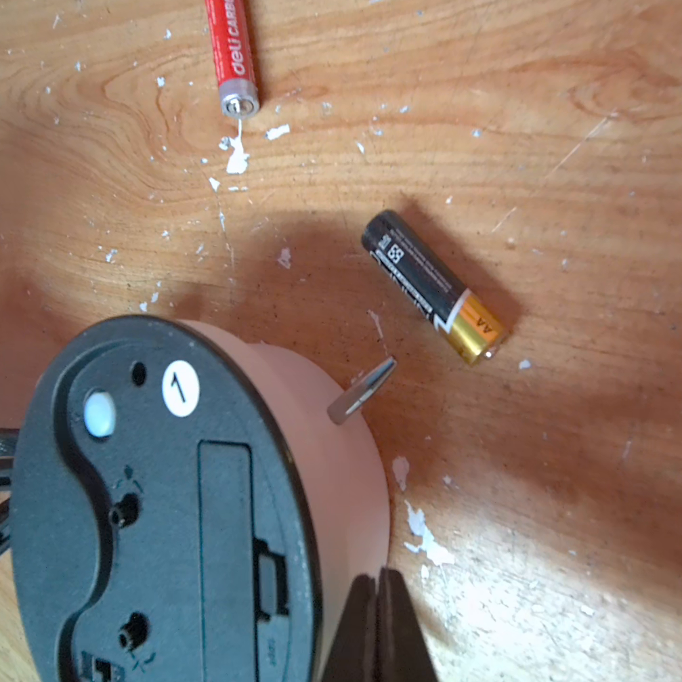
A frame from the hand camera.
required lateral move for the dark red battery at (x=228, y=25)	left
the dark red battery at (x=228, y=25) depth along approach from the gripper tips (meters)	0.128
